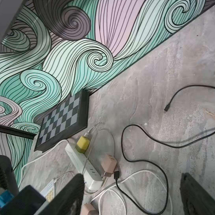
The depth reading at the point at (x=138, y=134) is fifteen inches.
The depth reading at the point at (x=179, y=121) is twelve inches.
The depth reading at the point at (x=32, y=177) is thirty inches.
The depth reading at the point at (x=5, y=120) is thirty-four inches.
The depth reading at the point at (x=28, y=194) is six inches.
